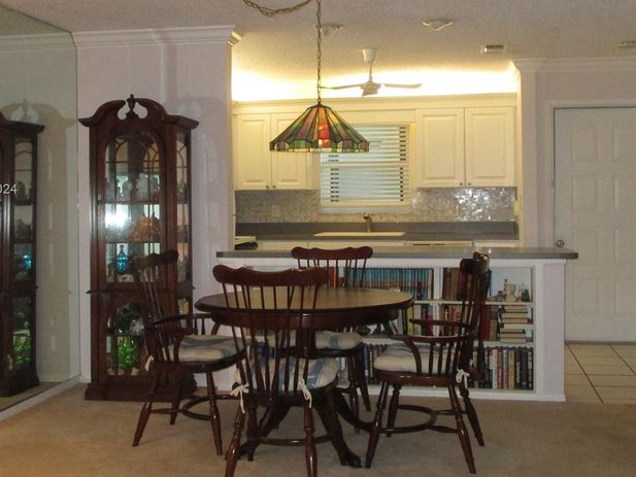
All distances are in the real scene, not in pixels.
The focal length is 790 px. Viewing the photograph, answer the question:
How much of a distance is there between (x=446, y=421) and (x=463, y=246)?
2.26 metres

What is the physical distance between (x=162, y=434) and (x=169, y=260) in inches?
38.0

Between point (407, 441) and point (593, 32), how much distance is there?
3.15 meters

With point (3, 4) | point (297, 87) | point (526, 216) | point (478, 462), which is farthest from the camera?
point (297, 87)

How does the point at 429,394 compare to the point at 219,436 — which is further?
the point at 429,394

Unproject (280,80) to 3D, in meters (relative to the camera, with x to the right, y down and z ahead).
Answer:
(-0.36, -1.52, 7.51)

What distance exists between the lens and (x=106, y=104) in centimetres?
493

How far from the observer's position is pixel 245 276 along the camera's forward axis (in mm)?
3353

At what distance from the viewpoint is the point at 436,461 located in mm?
3902

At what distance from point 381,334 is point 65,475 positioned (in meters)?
2.12

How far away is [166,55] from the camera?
17.6 feet

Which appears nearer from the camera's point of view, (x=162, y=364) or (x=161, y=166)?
(x=162, y=364)

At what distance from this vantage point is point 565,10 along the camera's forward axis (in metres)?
4.82

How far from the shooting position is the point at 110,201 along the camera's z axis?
5063 mm

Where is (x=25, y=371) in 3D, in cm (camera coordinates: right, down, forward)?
(-186, 84, 506)

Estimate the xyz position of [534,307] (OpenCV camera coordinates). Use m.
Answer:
(1.36, 0.43, 5.01)

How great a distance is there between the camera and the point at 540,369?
16.4ft

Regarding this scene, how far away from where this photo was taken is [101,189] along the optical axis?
5.03 m

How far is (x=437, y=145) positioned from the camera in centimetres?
775

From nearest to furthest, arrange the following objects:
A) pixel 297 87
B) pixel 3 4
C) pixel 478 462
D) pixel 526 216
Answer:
pixel 478 462, pixel 3 4, pixel 526 216, pixel 297 87

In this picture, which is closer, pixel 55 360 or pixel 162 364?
pixel 162 364

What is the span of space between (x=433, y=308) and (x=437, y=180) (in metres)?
2.84

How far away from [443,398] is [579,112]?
3.05m
